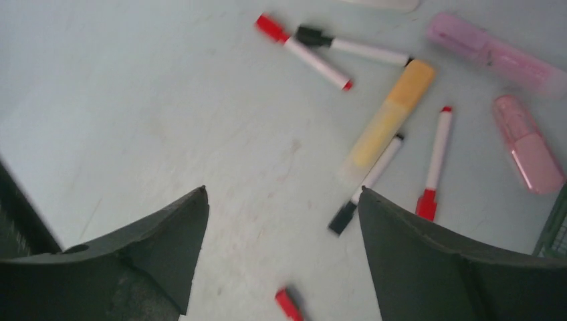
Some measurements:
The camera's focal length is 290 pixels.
Prompt: A hand reaching in from which edge of the photo is more likely to knock the pink highlighter at pixel (x=451, y=31), right or left?
Response: right

Prompt: Which sideways direction, left or right, would bring the gripper nearer to the yellow highlighter at pixel (x=418, y=76) as the camera sees it?
Response: right

Prompt: Which direction of camera yaw, left or right, would take the pink highlighter at pixel (x=451, y=31) farther from the middle of the image?
Response: left

